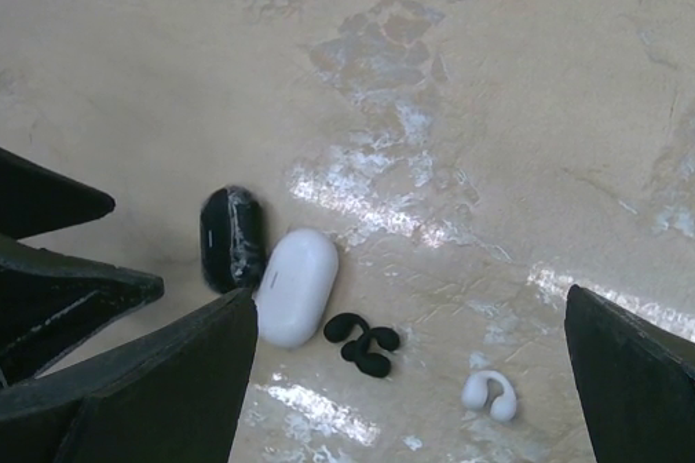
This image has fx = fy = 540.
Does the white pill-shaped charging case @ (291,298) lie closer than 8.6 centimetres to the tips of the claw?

no

